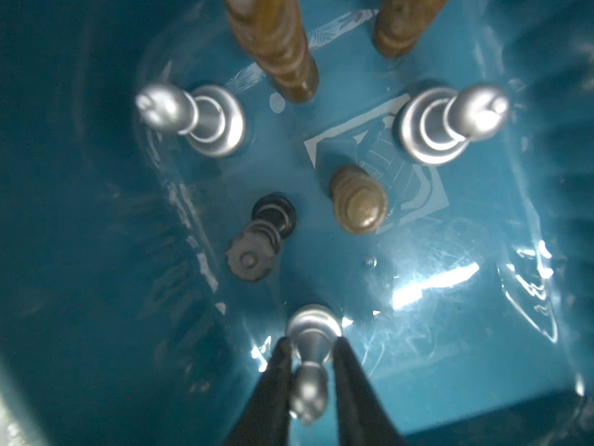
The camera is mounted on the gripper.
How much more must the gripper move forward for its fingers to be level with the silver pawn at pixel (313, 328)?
~0.6 cm

